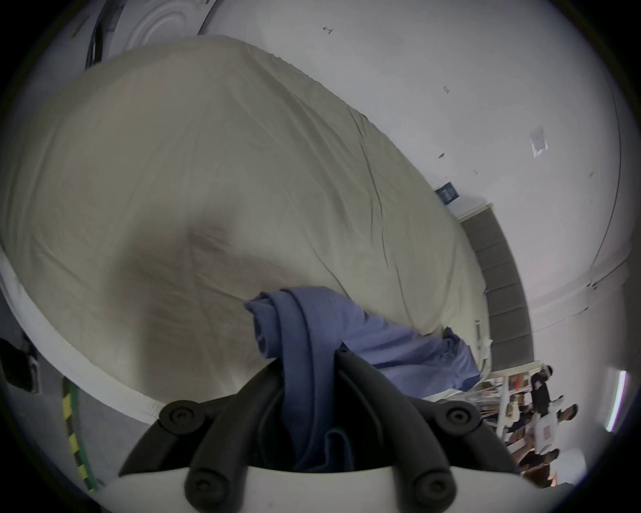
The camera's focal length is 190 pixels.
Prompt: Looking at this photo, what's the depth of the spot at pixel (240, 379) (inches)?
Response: Around 5.7 in.

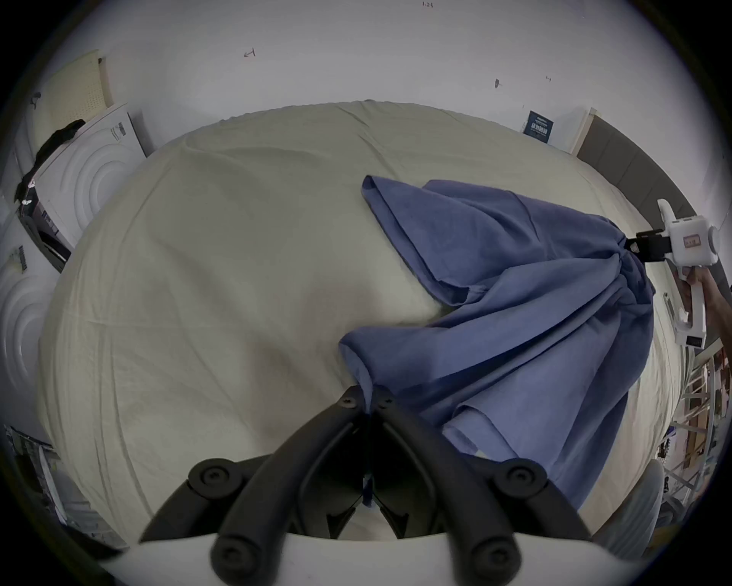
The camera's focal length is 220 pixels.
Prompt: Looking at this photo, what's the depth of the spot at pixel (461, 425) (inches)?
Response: Around 4.3 in.

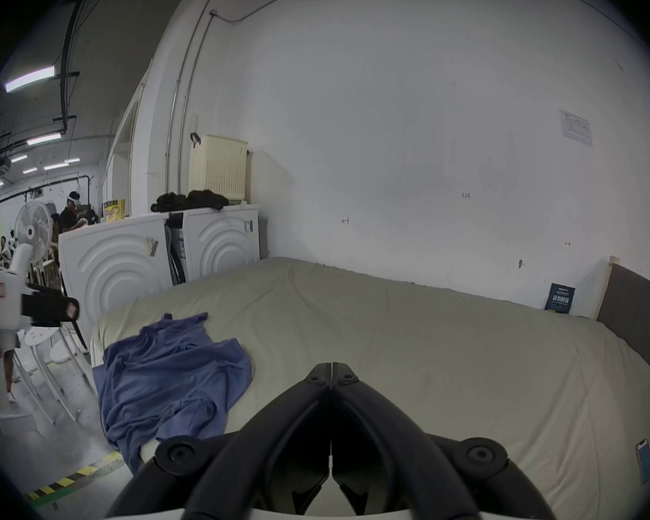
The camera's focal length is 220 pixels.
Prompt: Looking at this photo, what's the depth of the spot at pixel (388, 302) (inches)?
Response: Around 30.8 in.

